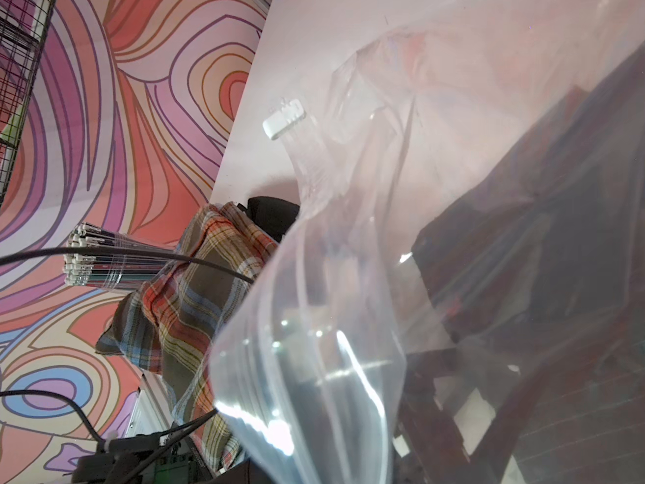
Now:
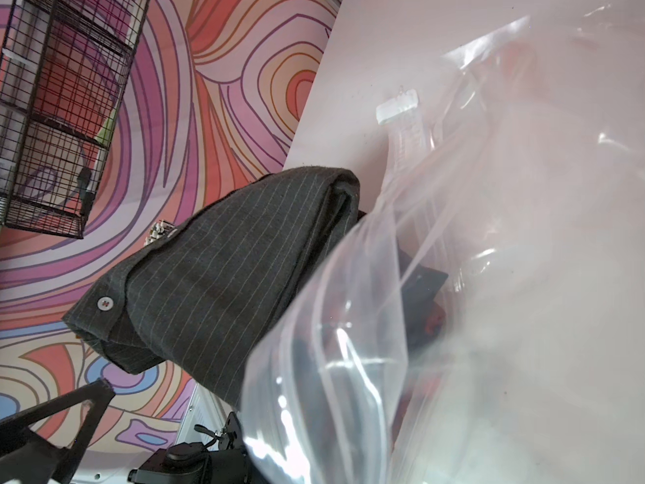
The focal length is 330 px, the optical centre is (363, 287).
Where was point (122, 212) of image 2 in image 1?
[41, 218]
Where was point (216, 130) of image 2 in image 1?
[144, 130]
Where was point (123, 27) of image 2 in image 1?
[26, 18]
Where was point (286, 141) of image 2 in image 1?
[222, 141]
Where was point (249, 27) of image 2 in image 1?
[175, 25]
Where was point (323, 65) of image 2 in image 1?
[255, 66]
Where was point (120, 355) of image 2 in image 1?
moved
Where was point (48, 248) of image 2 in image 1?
out of view
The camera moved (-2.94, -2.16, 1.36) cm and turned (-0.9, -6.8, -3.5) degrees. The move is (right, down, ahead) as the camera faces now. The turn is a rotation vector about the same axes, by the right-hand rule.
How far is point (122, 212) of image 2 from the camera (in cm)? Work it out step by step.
Same point in image 1: (41, 218)
Lens distortion: small
Without the rotation = (41, 218) rotated by (0.9, 6.8, 3.5) degrees = (113, 203)
Disparity in x = 113 - 122 = -9 px, too small to triangulate
Depth ≈ 58.6 cm
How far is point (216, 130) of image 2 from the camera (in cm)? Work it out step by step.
Same point in image 1: (144, 130)
Lens distortion: small, but non-square pixels can throw off triangulation
Depth ≈ 63.0 cm
